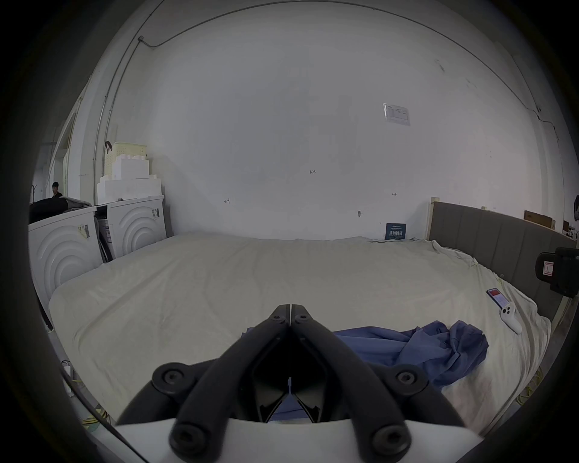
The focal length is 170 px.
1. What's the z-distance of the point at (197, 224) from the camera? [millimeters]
1316mm.
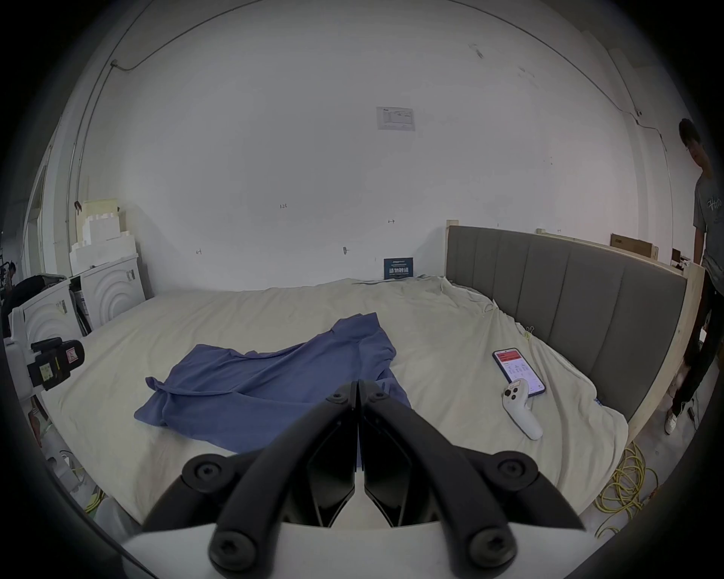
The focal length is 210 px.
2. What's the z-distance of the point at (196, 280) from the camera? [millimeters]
1191mm.
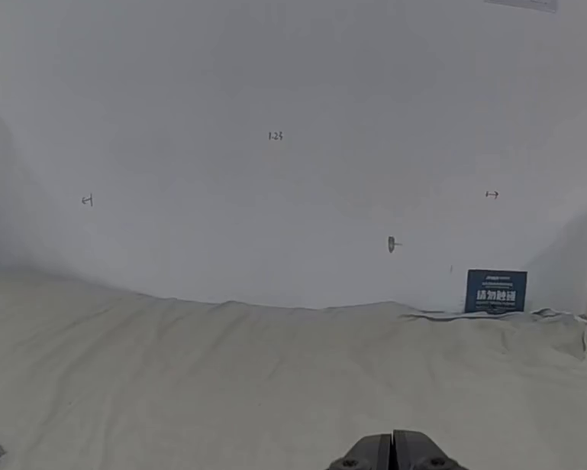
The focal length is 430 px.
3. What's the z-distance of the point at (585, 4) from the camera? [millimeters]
947mm.
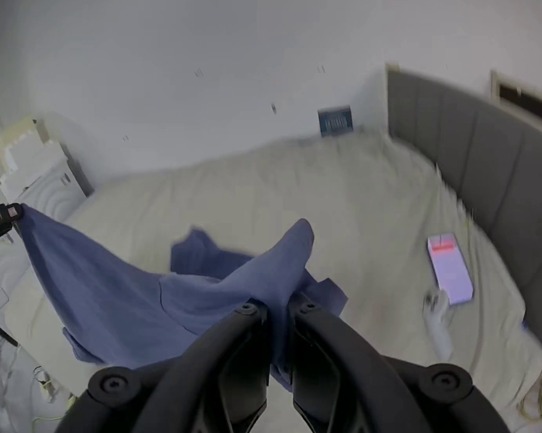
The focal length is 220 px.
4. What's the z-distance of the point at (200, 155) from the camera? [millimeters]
1252mm.
